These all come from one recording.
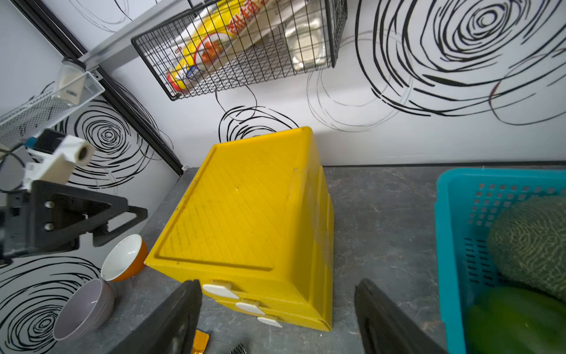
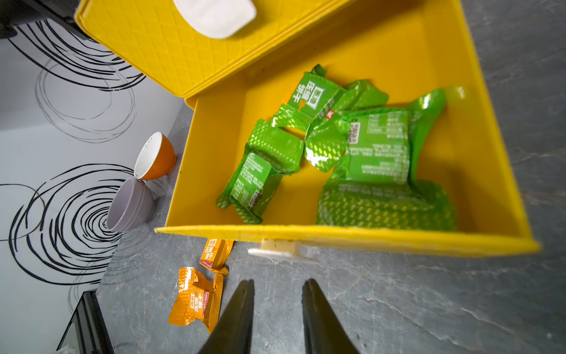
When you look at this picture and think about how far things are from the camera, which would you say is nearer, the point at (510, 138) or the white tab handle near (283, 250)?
Of the point at (510, 138) and the white tab handle near (283, 250), the shallower in depth is the white tab handle near (283, 250).
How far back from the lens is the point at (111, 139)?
Measured from the camera, the point at (111, 139) is 22.1 inches away.
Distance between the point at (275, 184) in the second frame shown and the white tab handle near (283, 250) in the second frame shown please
From the point at (275, 184) in the second frame shown to the white tab handle near (283, 250) in the second frame shown it is 2.8 inches.
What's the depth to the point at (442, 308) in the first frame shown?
Judging by eye, the point at (442, 308) in the first frame shown is 8.1 inches from the camera.
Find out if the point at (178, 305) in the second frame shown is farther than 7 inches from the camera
yes
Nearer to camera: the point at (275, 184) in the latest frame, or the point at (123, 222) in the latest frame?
Comparing how far the point at (275, 184) in the latest frame and the point at (123, 222) in the latest frame are from the camera, the nearer is the point at (275, 184) in the latest frame.
